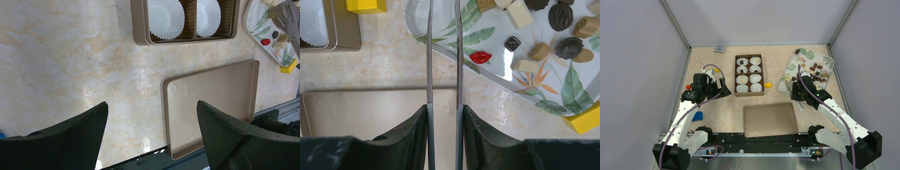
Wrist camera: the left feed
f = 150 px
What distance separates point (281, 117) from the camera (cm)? 62.2 cm
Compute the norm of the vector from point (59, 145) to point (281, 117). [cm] 80.2 cm
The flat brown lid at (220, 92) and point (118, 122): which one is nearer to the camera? point (118, 122)
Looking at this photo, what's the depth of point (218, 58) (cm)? 38.2 cm
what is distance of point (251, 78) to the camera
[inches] 18.3 in
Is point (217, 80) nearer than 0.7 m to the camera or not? yep
